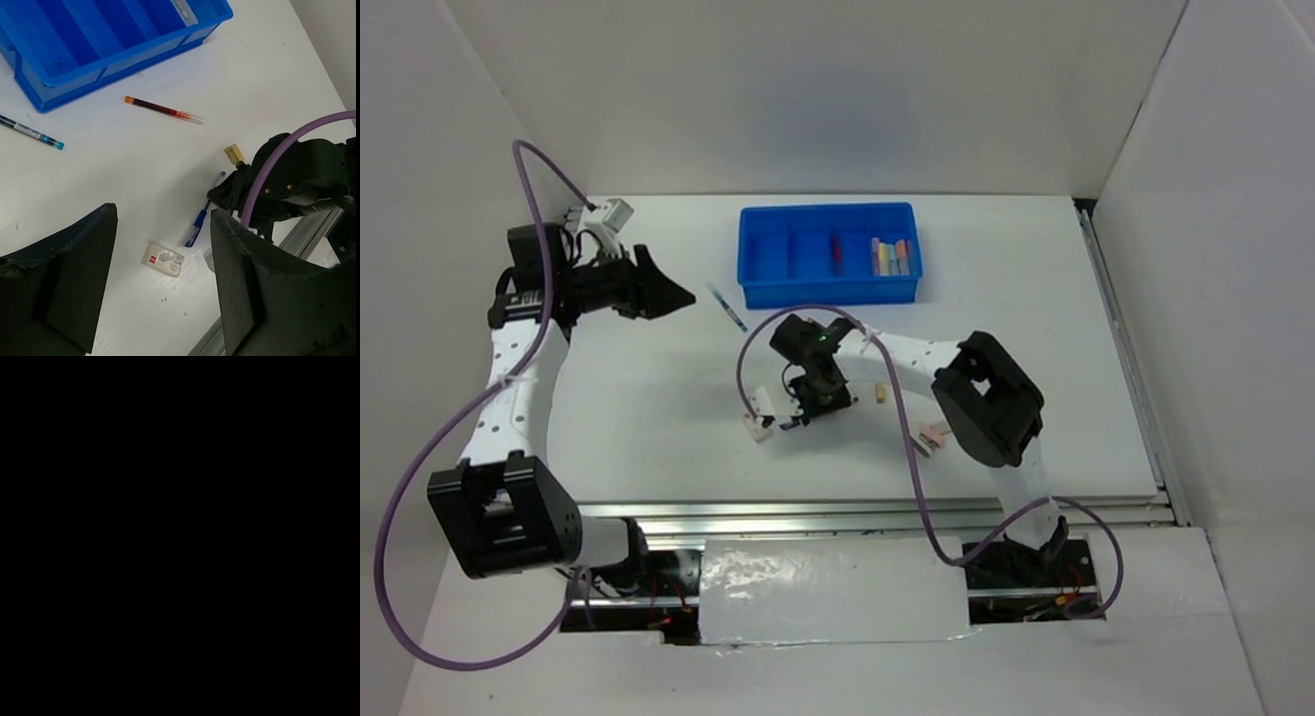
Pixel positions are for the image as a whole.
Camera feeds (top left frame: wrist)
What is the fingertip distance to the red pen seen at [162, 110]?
approx 33.7 cm
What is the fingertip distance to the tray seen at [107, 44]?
approx 37.2 cm
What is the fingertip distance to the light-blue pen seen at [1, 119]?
approx 28.4 cm
